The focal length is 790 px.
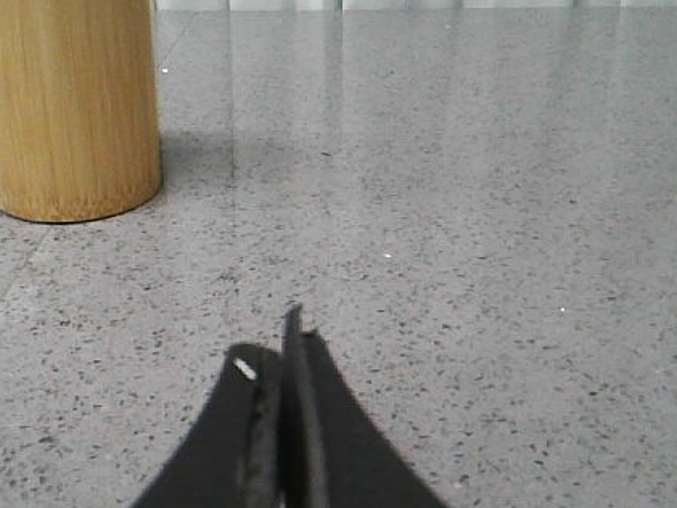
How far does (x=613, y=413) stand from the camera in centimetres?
25.2

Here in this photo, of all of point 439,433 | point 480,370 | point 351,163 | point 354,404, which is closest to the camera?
point 354,404

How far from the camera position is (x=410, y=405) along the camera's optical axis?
25.2 cm

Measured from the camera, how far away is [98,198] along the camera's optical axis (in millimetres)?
348

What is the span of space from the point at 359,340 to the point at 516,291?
69 mm

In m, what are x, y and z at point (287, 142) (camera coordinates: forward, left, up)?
(0.443, 0.029, 0.063)

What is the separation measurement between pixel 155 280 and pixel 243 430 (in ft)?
0.76

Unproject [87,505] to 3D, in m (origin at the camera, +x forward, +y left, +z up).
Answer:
(0.213, 0.067, -0.066)

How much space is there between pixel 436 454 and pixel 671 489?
0.06 m

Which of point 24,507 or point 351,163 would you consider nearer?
point 24,507

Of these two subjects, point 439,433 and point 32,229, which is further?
point 32,229

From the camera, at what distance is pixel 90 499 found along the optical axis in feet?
0.70

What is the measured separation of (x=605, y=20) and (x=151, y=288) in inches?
21.61

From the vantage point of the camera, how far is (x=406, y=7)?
0.75m

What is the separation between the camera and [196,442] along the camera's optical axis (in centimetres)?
8.6

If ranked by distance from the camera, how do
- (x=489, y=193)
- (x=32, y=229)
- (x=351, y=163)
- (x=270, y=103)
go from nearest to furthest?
1. (x=32, y=229)
2. (x=489, y=193)
3. (x=351, y=163)
4. (x=270, y=103)

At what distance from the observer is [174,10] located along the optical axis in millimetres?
741

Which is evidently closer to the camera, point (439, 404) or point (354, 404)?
point (354, 404)

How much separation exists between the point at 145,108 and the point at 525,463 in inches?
8.69

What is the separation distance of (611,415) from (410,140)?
229 millimetres

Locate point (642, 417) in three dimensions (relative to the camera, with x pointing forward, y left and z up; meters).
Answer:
(0.252, -0.089, -0.048)

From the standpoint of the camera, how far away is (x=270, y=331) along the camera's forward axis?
0.28 meters

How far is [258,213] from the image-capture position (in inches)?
14.36
